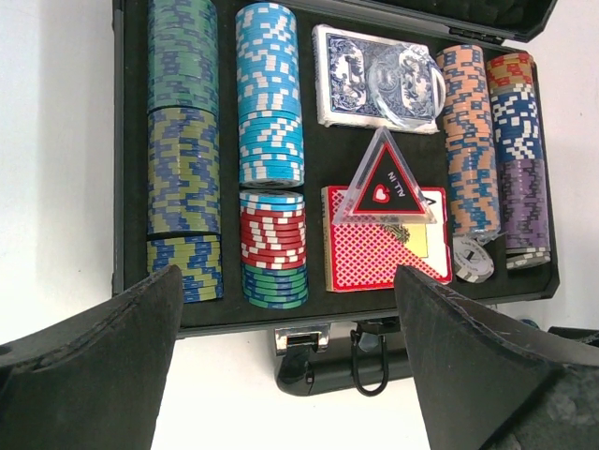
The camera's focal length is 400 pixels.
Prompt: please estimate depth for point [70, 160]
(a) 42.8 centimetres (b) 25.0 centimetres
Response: b

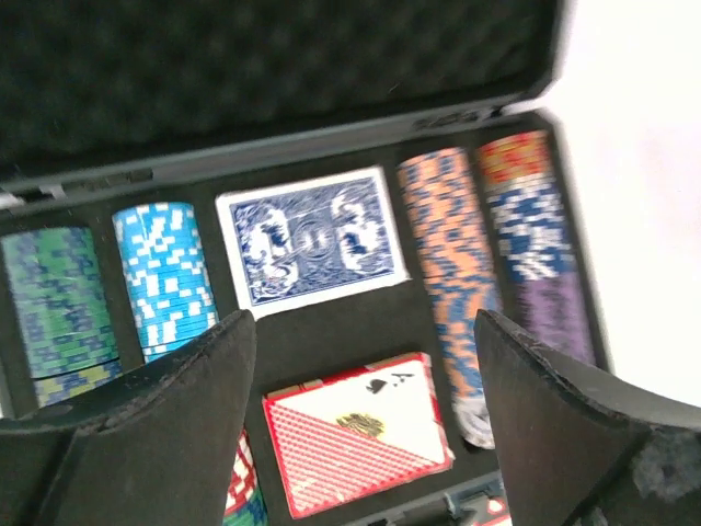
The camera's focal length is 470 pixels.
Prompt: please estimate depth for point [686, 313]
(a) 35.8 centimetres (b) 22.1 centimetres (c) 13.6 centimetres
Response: a

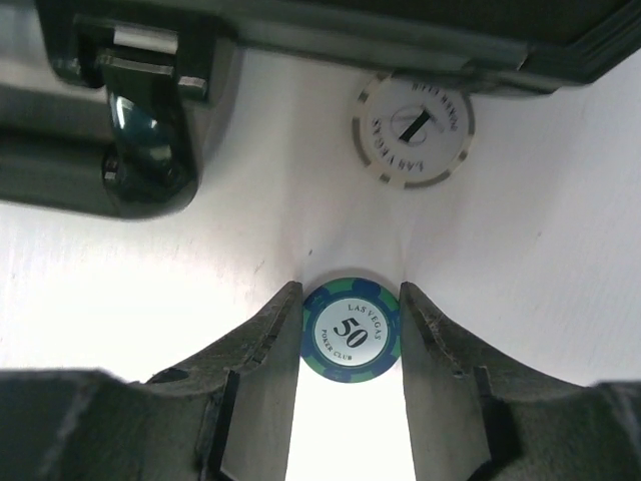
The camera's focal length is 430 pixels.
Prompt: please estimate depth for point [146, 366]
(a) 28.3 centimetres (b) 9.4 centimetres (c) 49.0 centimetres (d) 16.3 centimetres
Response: d

